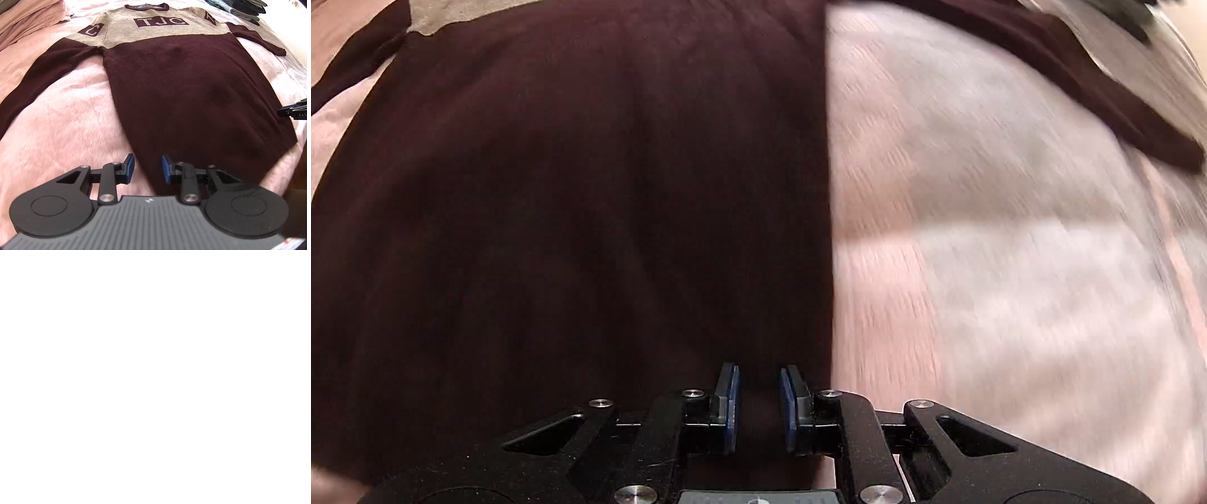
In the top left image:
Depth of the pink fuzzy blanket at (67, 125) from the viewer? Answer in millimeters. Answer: 177 millimeters
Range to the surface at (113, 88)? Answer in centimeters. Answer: 21.1 centimeters
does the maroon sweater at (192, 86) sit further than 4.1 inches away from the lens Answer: yes
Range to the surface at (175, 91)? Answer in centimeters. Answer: 21.1 centimeters
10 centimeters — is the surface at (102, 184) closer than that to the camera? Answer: yes
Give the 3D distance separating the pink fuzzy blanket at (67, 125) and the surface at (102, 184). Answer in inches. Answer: 5.5 inches
